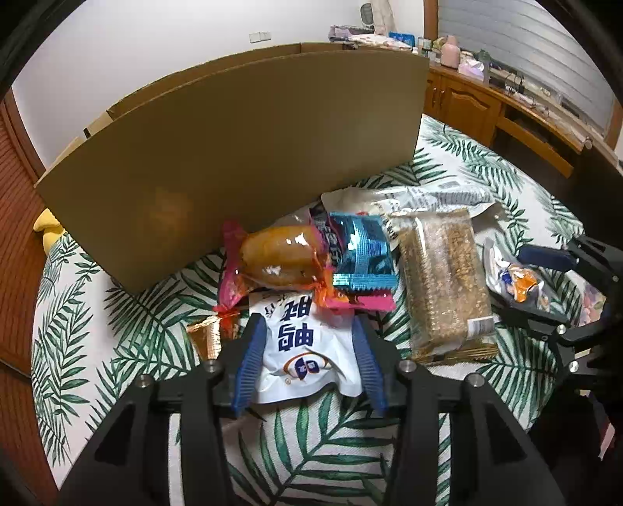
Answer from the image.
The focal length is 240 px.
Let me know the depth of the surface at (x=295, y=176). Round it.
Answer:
7 inches
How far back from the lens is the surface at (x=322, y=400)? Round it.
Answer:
4 inches
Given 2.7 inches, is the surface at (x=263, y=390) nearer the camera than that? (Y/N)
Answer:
N
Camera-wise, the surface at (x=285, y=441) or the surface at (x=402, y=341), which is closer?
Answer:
The surface at (x=285, y=441)
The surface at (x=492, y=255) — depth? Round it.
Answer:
6 inches
